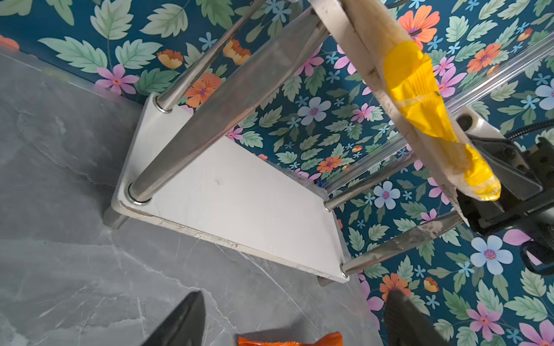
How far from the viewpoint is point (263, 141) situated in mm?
697

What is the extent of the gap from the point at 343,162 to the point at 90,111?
0.723 meters

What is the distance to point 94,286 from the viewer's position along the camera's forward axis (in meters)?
0.316

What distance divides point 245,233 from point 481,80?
76.7cm

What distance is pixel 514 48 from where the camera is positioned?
61.8 centimetres

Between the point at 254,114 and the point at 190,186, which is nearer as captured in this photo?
the point at 190,186

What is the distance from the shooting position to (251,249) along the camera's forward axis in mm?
429

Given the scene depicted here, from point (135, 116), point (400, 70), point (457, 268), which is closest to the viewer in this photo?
point (400, 70)

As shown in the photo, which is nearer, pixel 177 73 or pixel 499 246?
pixel 177 73

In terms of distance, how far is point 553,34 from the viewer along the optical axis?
0.596m

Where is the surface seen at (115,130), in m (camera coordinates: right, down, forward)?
(-0.245, -0.062, 0.426)

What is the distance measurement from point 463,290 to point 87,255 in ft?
2.748

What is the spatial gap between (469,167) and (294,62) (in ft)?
0.496

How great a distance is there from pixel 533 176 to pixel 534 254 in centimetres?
13.1

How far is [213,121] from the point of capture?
24.3 cm

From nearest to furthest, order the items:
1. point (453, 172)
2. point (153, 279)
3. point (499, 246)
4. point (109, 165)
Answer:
point (453, 172)
point (153, 279)
point (109, 165)
point (499, 246)

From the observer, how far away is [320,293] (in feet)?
2.059

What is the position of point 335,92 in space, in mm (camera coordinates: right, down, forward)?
(143, -182, 615)

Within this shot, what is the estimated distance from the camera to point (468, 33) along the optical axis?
0.541m

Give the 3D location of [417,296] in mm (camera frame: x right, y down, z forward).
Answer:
(420, 342, 769)

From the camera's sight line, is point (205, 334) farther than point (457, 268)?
No

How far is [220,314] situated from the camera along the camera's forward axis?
41.3 cm

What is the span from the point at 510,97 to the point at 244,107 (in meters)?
0.822
